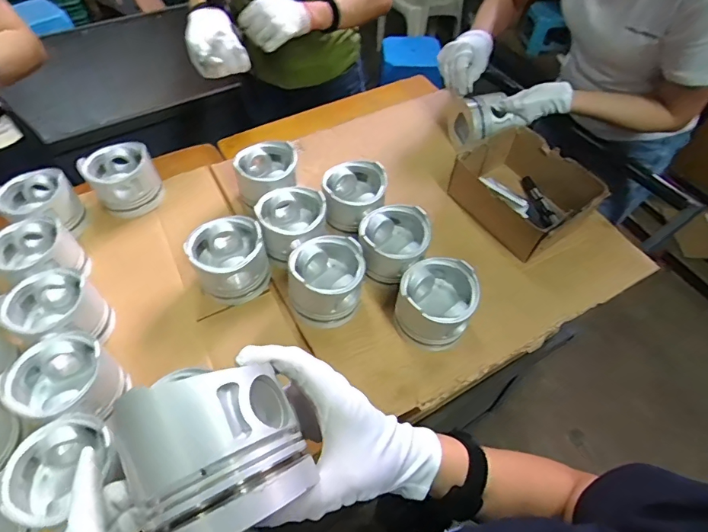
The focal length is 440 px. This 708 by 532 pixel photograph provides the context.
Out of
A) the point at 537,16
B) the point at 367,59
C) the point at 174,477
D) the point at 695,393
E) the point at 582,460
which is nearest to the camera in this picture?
the point at 174,477

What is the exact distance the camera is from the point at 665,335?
1550mm

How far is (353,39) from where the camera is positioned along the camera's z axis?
42.79 inches

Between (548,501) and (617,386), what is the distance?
5.051 feet

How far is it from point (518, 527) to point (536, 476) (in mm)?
126

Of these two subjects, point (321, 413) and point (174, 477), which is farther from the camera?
point (321, 413)

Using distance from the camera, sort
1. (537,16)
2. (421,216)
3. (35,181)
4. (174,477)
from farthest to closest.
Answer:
(537,16) > (35,181) > (421,216) > (174,477)

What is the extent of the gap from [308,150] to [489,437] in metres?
1.179

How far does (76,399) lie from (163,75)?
1.613 meters

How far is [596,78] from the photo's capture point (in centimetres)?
83.3

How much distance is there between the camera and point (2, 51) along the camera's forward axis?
77.7cm

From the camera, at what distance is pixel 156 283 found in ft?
2.209

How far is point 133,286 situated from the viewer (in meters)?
0.675

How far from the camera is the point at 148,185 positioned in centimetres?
74.1

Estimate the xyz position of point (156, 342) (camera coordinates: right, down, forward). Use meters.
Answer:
(-0.274, 0.106, 0.609)

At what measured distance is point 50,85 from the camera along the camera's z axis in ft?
5.649

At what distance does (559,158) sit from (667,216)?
1258mm

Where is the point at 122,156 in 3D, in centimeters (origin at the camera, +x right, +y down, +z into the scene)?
(-39.6, -18.7, 75.0)

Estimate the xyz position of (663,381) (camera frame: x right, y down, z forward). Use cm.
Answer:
(111.8, 41.7, 158.7)

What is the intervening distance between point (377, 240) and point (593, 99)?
18.79 inches

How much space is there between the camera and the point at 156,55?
1.706 m

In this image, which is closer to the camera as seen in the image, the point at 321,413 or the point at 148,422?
the point at 148,422

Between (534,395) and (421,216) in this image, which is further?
(534,395)
